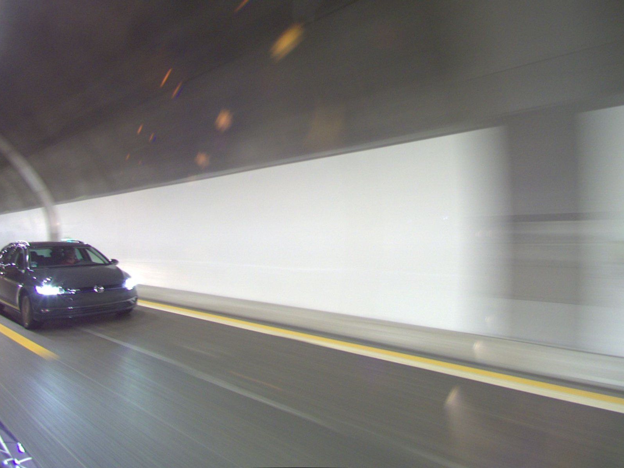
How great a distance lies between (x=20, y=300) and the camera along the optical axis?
741 cm

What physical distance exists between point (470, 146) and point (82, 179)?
46.6 feet

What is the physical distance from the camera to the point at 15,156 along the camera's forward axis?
16.7 metres

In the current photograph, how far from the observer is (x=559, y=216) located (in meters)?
5.43

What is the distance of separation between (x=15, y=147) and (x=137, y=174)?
8.32 metres

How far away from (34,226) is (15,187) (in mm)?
2082

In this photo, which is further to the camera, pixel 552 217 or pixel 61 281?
pixel 61 281

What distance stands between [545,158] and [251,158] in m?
5.78

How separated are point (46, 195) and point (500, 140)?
62.3ft

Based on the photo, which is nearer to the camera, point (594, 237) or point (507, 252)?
point (594, 237)

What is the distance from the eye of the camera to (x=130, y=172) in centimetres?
1230

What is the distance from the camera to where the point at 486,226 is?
6011 millimetres

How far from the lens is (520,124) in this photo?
217 inches

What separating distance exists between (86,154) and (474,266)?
12.9 meters

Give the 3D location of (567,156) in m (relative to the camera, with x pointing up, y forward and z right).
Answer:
(0.99, 5.26, 3.39)

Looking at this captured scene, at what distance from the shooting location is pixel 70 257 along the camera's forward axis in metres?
8.97

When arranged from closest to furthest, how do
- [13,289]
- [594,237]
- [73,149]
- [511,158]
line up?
[594,237] < [511,158] < [13,289] < [73,149]

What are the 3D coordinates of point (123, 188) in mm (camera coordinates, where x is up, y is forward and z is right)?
(1485, 12965, -6376)

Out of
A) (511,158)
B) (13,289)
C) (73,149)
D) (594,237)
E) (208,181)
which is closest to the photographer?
(594,237)

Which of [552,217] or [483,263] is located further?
[483,263]

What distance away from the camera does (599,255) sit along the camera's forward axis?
5.14 metres

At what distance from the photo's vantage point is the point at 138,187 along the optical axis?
12433 mm

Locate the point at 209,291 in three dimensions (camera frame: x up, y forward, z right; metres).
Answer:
(-1.45, 10.08, -2.69)
